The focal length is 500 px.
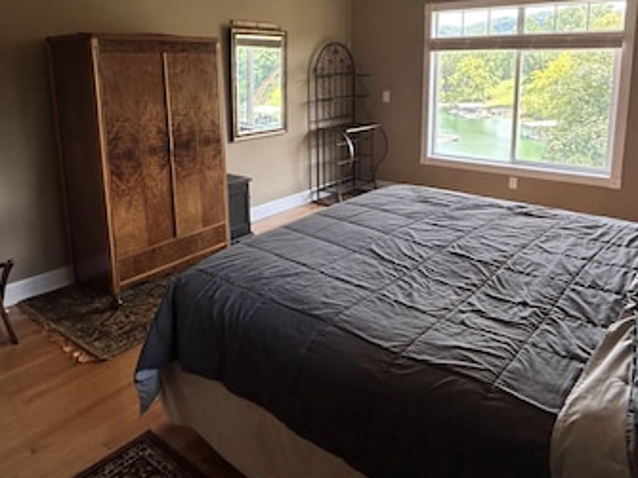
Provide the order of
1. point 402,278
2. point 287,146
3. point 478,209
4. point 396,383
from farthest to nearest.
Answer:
point 287,146 > point 478,209 > point 402,278 > point 396,383

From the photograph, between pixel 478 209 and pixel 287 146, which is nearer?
pixel 478 209

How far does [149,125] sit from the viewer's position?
321cm

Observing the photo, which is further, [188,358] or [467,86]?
[467,86]

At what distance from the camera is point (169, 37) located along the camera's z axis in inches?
124

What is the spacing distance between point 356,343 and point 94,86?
2249 millimetres

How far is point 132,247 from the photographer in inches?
132

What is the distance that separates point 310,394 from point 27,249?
2607mm

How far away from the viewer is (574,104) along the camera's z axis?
4.19m

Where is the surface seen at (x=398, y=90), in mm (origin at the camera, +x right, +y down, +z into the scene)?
(858, -1615, 5156)

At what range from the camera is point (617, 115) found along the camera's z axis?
395 cm

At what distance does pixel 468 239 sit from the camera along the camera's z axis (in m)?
2.38

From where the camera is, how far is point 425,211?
283cm

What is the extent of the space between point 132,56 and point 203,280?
1.74 m

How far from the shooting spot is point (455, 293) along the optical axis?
1.90 metres

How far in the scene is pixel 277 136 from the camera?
4.89 meters

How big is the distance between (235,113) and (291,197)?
1204mm

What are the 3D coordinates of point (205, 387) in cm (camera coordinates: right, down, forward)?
(-43, 54, 206)

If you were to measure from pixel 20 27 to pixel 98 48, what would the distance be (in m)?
0.62

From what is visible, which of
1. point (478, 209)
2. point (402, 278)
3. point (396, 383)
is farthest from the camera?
point (478, 209)

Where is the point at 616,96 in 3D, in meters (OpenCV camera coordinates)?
(2.46, -1.19, 3.91)

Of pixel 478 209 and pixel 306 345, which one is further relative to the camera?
pixel 478 209

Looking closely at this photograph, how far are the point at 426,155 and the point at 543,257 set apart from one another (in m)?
3.16
